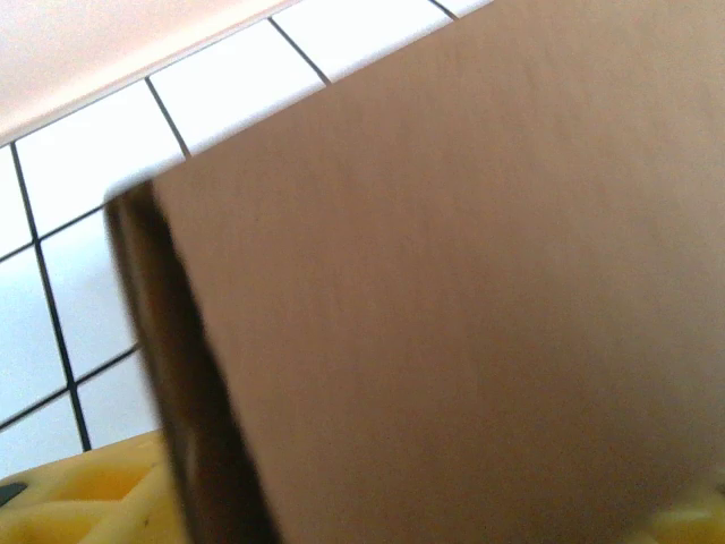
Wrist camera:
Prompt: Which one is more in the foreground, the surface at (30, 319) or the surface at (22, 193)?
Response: the surface at (30, 319)

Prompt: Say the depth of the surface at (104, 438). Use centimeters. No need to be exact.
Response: around 20 centimeters

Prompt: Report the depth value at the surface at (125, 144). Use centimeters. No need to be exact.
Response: around 29 centimeters

